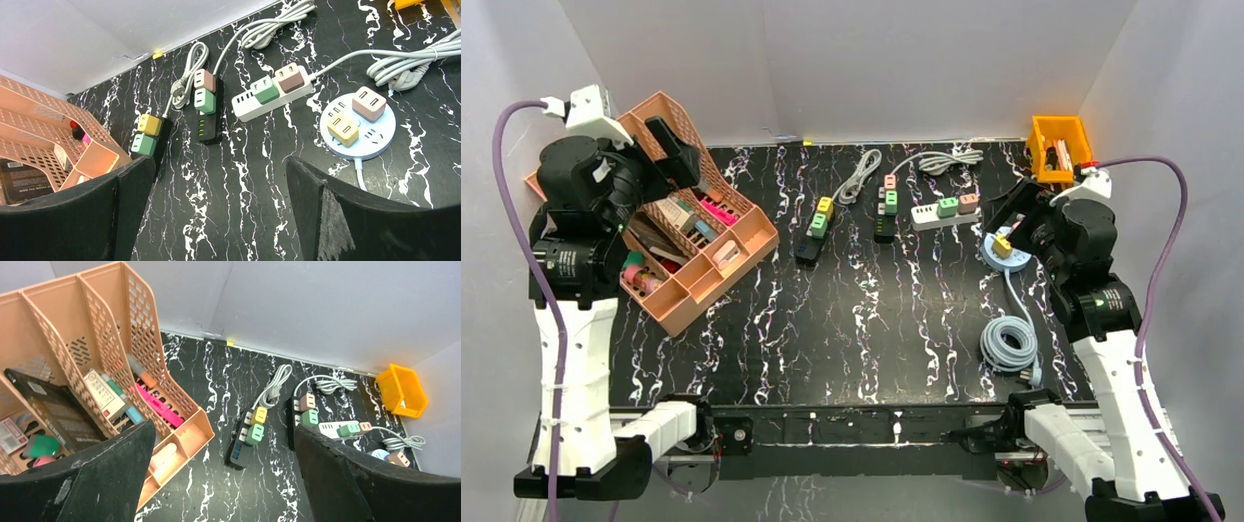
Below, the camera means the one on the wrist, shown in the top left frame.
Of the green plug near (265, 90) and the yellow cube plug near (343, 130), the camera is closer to the yellow cube plug.
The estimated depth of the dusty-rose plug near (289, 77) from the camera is 15.9 inches.
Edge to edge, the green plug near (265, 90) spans 1.6 inches.
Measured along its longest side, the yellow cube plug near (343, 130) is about 1.9 inches.
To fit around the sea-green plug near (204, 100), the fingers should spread 1.8 inches.
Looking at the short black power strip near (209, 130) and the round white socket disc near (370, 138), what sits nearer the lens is the round white socket disc.
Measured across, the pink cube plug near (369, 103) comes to 1.8 inches.
